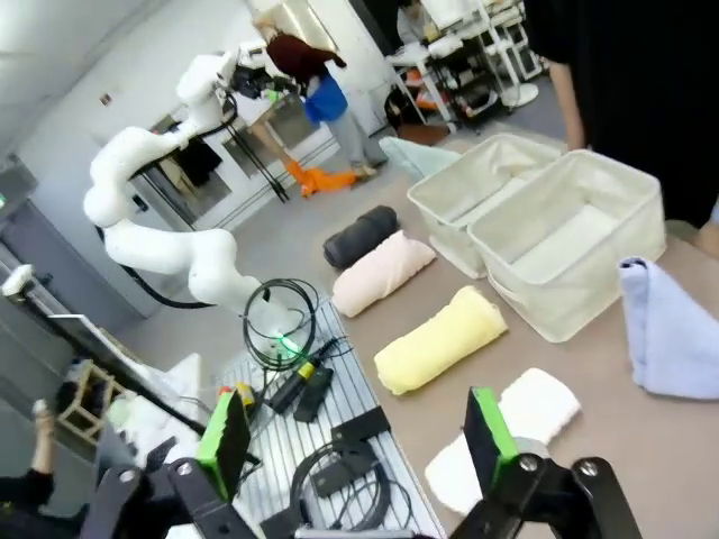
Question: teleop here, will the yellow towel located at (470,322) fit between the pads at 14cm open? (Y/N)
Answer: Y.

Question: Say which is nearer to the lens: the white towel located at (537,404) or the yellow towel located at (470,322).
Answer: white towel

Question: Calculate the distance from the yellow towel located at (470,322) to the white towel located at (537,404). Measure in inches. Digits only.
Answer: 7.6

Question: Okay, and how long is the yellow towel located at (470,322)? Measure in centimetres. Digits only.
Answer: 21.8

